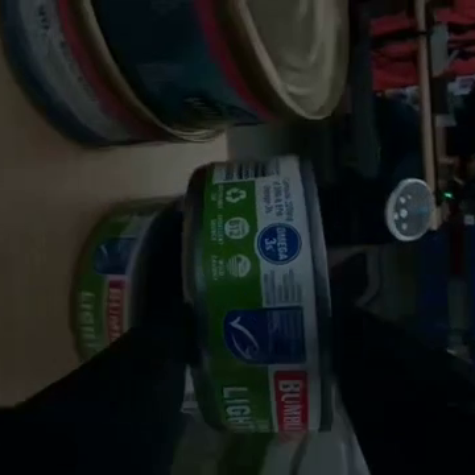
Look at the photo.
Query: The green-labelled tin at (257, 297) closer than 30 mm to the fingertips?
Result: yes
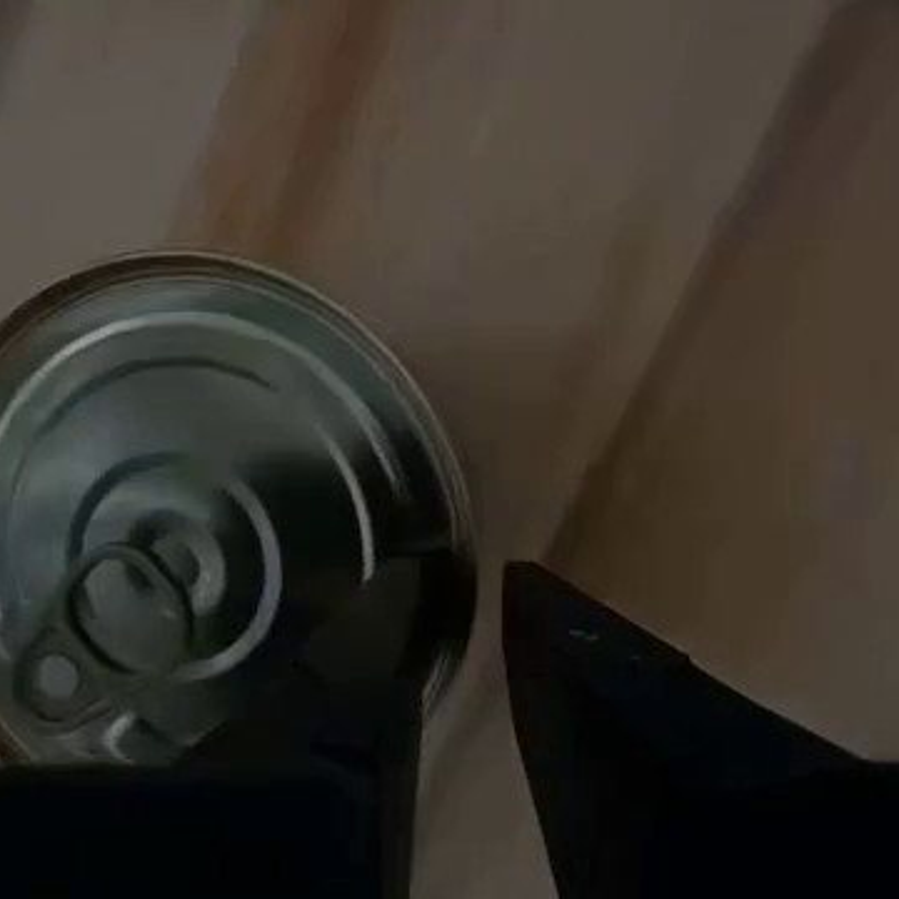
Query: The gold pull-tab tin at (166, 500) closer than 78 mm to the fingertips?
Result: yes
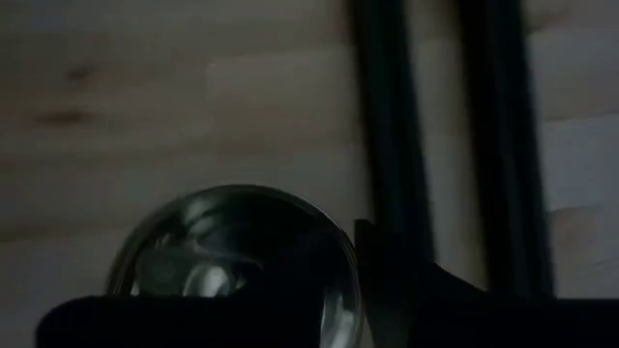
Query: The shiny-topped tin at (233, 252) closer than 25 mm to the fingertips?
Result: no
